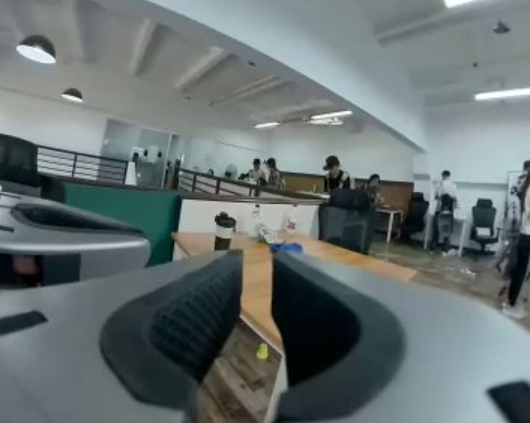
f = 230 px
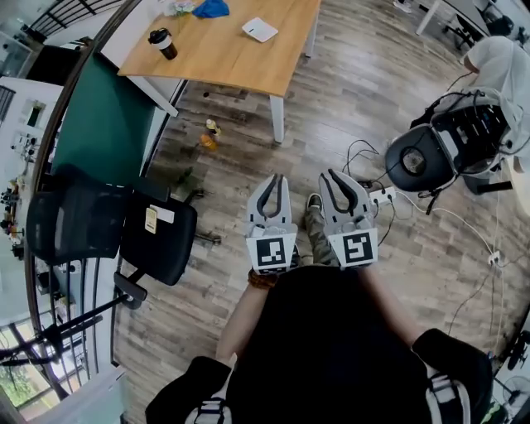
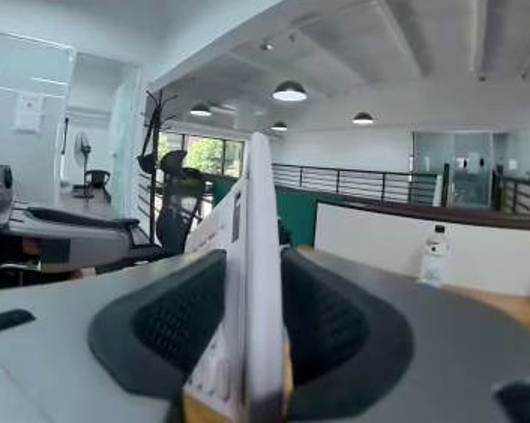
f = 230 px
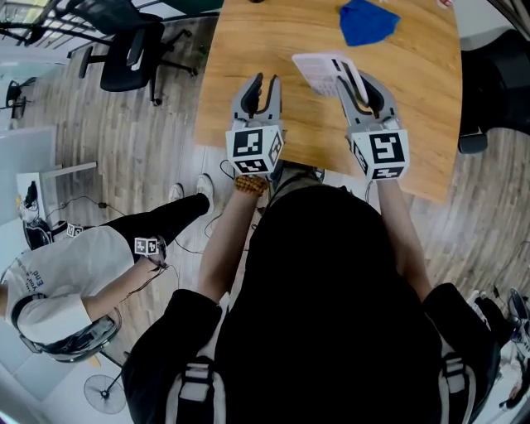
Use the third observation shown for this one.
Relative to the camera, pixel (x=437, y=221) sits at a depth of 0.67 meters.
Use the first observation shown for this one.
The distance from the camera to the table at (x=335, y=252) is 1.46 meters.
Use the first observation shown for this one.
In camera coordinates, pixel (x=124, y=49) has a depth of 3.36 meters.
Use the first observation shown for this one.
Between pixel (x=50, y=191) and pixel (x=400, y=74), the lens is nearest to pixel (x=50, y=191).
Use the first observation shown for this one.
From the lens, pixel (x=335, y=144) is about 5.87 meters away.
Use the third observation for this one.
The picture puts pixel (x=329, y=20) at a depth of 2.66 meters.
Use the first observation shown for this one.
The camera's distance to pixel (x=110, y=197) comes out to 1.02 meters.
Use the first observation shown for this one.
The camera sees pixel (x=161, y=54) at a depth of 3.72 meters.
